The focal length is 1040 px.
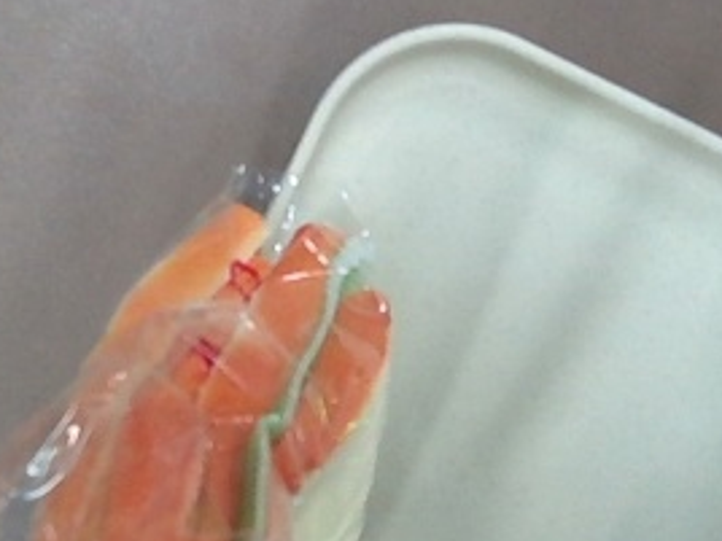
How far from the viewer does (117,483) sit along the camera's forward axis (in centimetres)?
12.7

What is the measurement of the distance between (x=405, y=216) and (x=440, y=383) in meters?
0.040

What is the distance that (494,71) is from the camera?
0.236 meters

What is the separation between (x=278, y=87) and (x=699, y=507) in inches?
5.57

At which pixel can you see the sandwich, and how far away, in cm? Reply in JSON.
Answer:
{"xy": [208, 504], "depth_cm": 12.6}

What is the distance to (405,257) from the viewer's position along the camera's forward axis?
240 millimetres

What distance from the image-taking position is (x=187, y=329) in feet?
0.484

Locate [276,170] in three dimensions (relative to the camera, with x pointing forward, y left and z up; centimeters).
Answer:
(23.5, 2.0, 2.3)

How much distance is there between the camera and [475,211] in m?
0.240

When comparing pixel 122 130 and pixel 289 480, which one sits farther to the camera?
pixel 122 130

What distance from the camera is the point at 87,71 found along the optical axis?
0.743 feet

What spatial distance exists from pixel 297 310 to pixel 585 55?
0.392 ft

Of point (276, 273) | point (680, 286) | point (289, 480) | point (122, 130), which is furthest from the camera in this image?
point (680, 286)

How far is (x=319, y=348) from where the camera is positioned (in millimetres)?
153

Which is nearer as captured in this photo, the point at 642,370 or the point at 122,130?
the point at 122,130

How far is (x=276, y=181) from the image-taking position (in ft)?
0.770

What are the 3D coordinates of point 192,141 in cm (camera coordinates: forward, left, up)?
(23.2, 3.8, 2.9)

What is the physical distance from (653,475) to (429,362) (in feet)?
0.201
